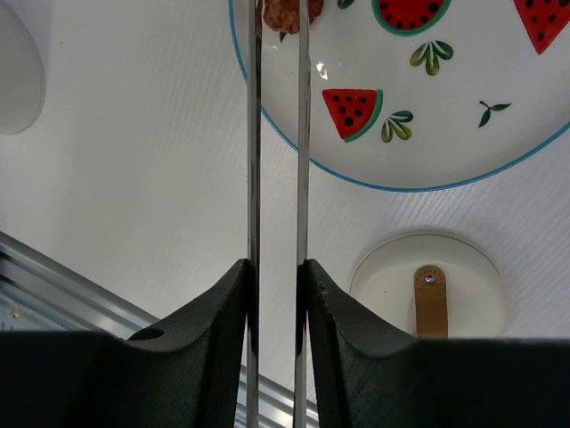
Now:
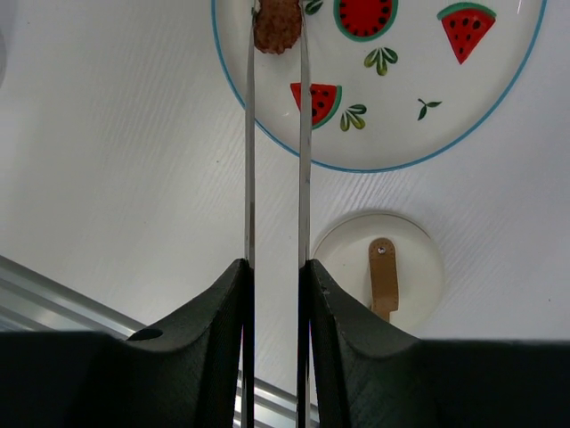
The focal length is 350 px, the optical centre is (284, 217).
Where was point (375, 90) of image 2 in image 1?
[424, 93]
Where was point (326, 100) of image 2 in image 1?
[364, 107]
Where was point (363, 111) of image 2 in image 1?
[409, 118]
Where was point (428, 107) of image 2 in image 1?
[493, 111]
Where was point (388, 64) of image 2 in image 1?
[441, 61]
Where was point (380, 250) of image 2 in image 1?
[428, 278]
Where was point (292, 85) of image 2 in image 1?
[324, 91]
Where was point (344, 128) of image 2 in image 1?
[386, 139]
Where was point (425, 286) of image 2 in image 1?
[483, 321]
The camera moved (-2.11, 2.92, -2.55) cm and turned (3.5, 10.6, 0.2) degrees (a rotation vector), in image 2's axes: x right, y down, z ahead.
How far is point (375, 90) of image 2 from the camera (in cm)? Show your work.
In image 1: (424, 93)
Lens distortion: small
Without the rotation = (424, 93) rotated by (-3.5, -10.6, -0.2) degrees = (351, 122)
Shift in y = 122 − 90 = 32 px
Pixels from centre = 122 − 217 = -95 px
Depth = (focal length × move down − pixels from centre × move ahead) / shift = (350 × 2.92 − (-95) × (-2.55)) / 32 = (1022 − 242.25) / 32 = 779.75 / 32 = 24.4 cm
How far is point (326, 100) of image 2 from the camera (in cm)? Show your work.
In image 1: (364, 107)
Lens distortion: small
Without the rotation = (364, 107) rotated by (-3.5, -10.6, -0.2) degrees = (297, 132)
Shift in y = 132 − 100 = 32 px
Pixels from centre = 132 − 217 = -85 px
Depth = (focal length × move down − pixels from centre × move ahead) / shift = (350 × 2.92 − (-85) × (-2.55)) / 32 = (1022 − 216.75) / 32 = 805.25 / 32 = 25.2 cm
